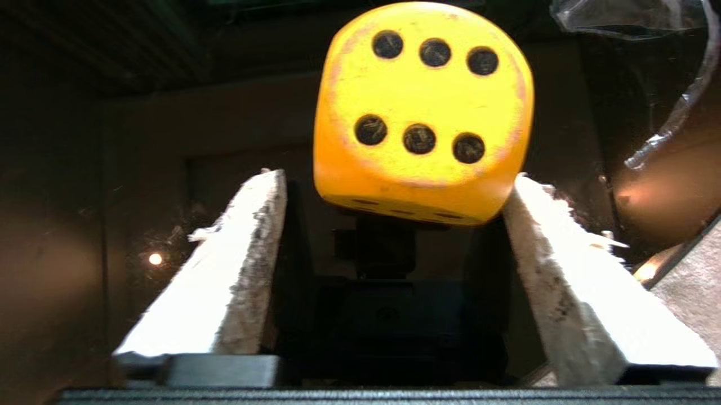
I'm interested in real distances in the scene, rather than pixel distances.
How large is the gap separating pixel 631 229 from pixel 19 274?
0.227 meters

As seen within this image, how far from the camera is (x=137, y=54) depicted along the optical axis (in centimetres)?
14.8

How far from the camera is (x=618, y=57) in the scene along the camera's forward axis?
13.5cm

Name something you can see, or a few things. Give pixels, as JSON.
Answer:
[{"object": "yellow die", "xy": [422, 107]}]

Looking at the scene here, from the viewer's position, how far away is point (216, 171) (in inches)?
5.38

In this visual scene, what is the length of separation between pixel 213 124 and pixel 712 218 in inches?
7.32

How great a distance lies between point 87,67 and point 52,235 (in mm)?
70

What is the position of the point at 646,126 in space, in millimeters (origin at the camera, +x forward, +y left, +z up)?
(131, -106, 29)

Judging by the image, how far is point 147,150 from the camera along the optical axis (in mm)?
139

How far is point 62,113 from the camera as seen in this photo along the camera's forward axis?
0.145 m

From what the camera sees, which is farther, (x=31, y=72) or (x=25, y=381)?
(x=31, y=72)

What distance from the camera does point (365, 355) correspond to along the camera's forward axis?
4.84 inches

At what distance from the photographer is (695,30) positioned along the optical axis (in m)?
0.135

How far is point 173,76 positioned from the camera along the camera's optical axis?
14.5 centimetres

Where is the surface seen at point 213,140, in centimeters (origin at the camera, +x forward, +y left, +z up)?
(13.9, 5.6, 2.5)

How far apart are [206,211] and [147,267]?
3.0cm
